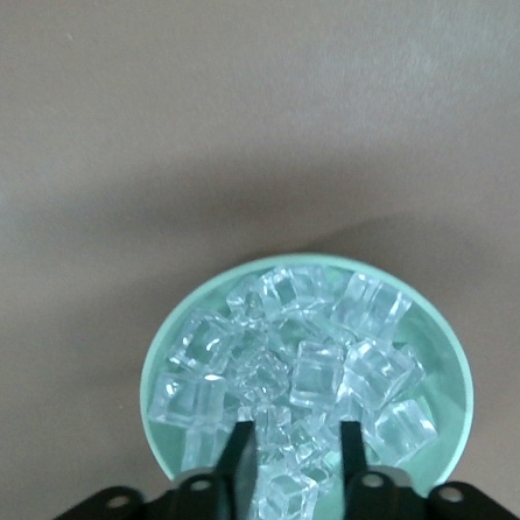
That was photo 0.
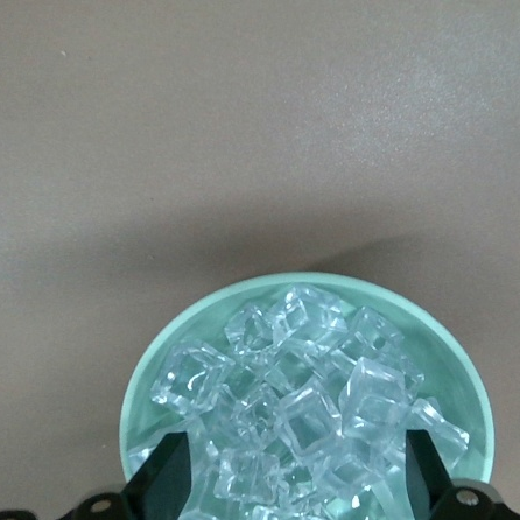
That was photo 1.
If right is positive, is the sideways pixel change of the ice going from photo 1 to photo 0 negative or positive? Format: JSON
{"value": "positive"}
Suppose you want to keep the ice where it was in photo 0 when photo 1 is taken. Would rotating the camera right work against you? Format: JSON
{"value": "yes"}
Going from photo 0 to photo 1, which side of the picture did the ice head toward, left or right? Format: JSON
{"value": "left"}
